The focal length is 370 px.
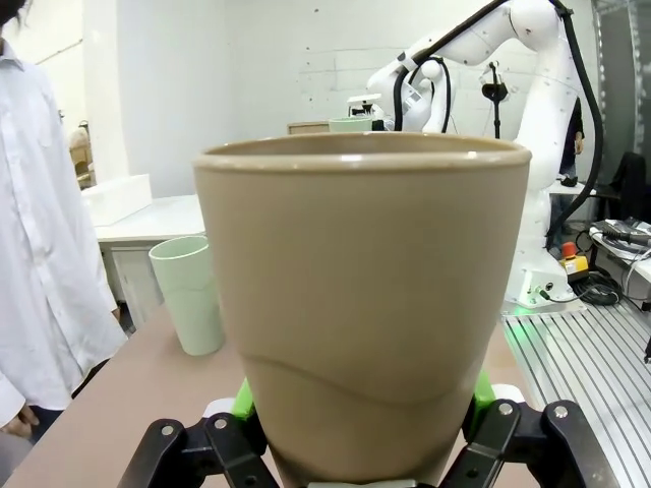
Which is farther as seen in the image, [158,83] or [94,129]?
[158,83]

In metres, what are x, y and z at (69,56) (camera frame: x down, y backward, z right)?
(-1.911, -2.393, -2.433)

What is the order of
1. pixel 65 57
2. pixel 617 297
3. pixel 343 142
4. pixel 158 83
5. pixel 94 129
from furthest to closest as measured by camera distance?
pixel 65 57, pixel 158 83, pixel 94 129, pixel 617 297, pixel 343 142

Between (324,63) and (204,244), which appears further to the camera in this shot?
(324,63)

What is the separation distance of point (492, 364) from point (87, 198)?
1500 millimetres

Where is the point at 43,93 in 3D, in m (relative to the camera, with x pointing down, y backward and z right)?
(-0.337, -0.511, -0.574)

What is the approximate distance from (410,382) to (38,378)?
2.298 feet

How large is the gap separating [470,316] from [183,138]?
8.591 ft

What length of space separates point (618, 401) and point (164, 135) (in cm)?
247.7

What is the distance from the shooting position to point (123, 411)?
0.397 meters

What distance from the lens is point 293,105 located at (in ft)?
10.812

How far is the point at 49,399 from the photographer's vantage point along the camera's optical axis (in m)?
0.490

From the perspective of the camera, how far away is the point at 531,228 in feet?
2.503

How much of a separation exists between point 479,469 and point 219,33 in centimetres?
352.6

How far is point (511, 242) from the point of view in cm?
6.8

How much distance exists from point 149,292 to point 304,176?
7.696 feet

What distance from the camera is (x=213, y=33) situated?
8.452ft

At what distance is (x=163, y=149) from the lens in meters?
2.072

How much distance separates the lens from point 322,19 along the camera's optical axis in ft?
9.544

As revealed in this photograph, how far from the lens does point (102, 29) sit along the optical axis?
4.664ft

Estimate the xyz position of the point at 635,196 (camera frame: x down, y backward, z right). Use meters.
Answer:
(-0.525, -2.188, 2.396)

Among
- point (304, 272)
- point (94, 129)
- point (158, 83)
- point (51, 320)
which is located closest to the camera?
point (304, 272)

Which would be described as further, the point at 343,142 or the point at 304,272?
the point at 343,142
